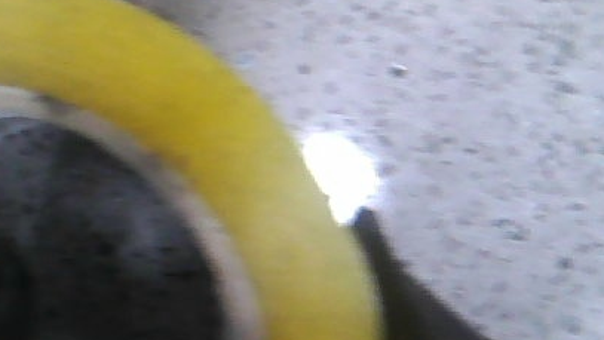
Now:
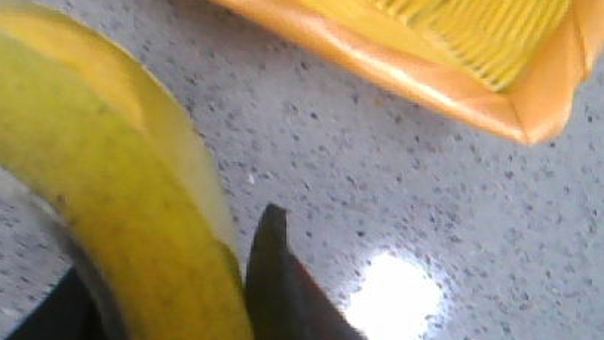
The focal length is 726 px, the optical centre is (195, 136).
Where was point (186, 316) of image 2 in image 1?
moved
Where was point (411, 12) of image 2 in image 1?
out of view
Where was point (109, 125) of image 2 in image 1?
moved
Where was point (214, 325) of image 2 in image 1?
moved
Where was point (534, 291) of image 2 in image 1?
out of view
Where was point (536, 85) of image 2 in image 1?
out of view
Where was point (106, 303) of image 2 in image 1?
on the gripper
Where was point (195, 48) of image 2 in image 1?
out of view
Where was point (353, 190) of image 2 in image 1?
out of view
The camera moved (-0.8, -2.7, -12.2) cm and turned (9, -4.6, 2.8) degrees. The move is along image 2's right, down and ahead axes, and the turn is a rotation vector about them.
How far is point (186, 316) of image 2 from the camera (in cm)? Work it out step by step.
In image 1: it moved, so can't triangulate
Depth by eye ~ 9.3 cm
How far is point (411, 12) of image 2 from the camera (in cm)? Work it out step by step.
In image 1: out of view, so can't triangulate
Depth by eye ~ 25.8 cm
